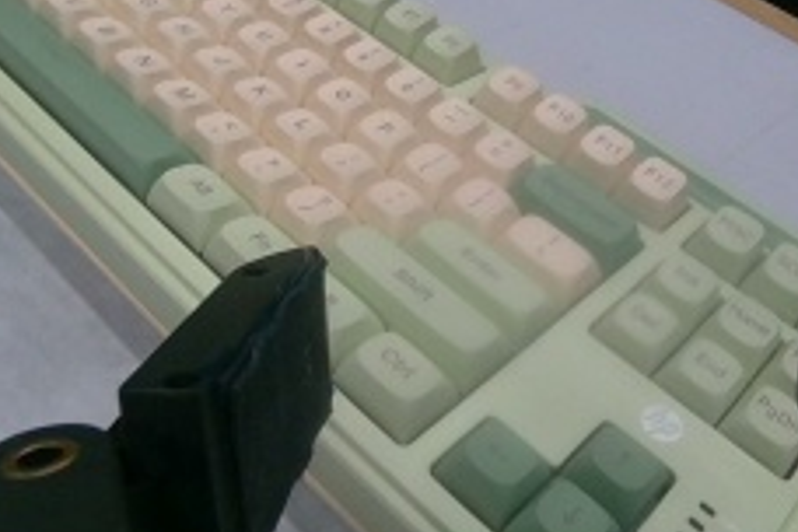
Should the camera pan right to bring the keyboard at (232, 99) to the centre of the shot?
No.
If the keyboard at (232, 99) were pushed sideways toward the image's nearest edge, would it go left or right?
Left.
